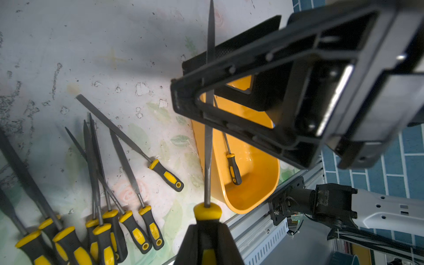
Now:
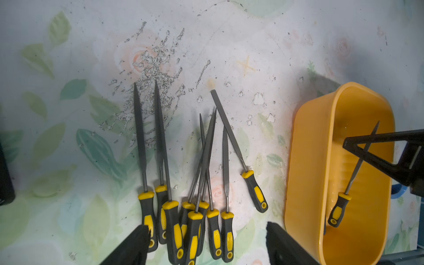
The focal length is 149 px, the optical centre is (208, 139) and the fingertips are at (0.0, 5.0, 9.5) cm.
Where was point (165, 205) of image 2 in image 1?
[55, 237]
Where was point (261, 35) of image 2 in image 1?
[121, 21]
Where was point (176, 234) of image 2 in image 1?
[79, 258]
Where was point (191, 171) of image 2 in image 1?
[86, 187]
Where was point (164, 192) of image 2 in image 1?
[51, 225]
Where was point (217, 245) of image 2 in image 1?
[141, 241]
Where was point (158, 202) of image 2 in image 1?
[49, 237]
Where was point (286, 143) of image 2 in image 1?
[187, 121]
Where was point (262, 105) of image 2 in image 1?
[148, 94]
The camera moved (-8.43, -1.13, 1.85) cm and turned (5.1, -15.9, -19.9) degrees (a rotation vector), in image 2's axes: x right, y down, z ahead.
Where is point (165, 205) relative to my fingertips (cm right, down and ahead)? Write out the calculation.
Match in image 1: (55, 237)
Lens distortion: small
With the camera's turn undone = (55, 237) rotated by (-5.1, 15.9, 19.9) degrees = (98, 190)
Disparity in x = 98 - 165 = -67 px
Pixels from centre = 98 - 208 = -110 px
Depth = (focal length × move right - pixels from centre × move ahead) / disparity = (149 × (-8.43) - (-110) × 1.85) / (-67) = (-1256.07 - (-203.5)) / (-67) = -1052.57 / (-67) = 15.7 cm
Right of the camera ≈ -4.5 cm
Down from the camera ≈ 6.5 cm
From the fingertips = (right, down, depth) - fingertips = (-4.5, 6.5, 15.7) - (0.0, 5.0, 9.5) = (-4.5, 1.5, 6.2) cm
Between the fingers? no
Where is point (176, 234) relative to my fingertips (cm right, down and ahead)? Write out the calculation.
Match in image 1: (79, 258)
Lens distortion: small
With the camera's turn undone = (79, 258) rotated by (-5.1, 15.9, 19.9) degrees = (106, 215)
Disparity in x = 106 - 176 = -70 px
Pixels from centre = 106 - 208 = -102 px
Depth = (focal length × move right - pixels from centre × move ahead) / disparity = (149 × (-8.43) - (-102) × 1.85) / (-70) = (-1256.07 - (-188.7)) / (-70) = -1067.37 / (-70) = 15.2 cm
Right of the camera ≈ -3.3 cm
Down from the camera ≈ 9.0 cm
From the fingertips = (right, down, depth) - fingertips = (-3.3, 9.0, 15.2) - (0.0, 5.0, 9.5) = (-3.3, 4.0, 5.7) cm
Between the fingers? no
